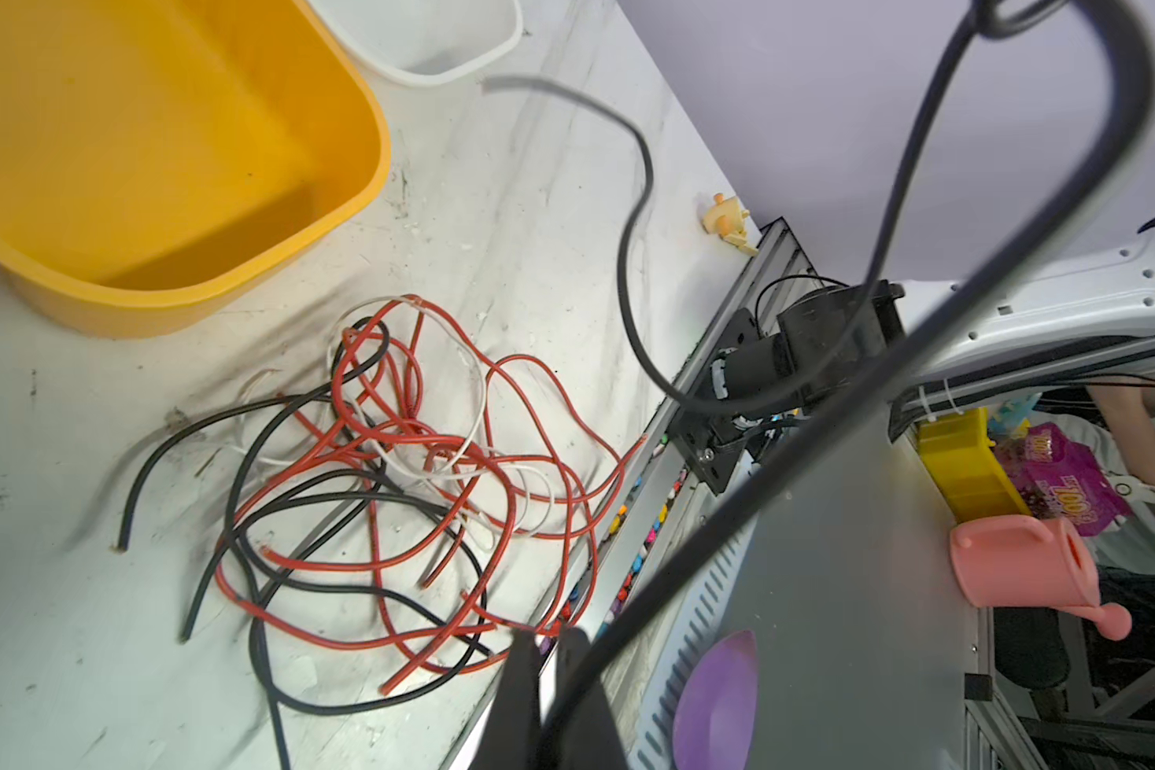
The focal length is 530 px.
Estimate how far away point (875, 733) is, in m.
0.48
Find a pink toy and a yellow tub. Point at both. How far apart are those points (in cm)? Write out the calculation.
Pink toy: at (1024, 561), depth ≈ 63.6 cm
Yellow tub: at (80, 60), depth ≈ 24.4 cm
Gap in the image plane ≈ 86.1 cm
Depth gap = 63.6 - 24.4 = 39.2 cm
Straight-line distance = sqrt(gap in the image plane^2 + depth gap^2) = sqrt(86.1^2 + 39.2^2) = 94.6 cm
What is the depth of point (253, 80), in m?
0.28
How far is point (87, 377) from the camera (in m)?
0.21
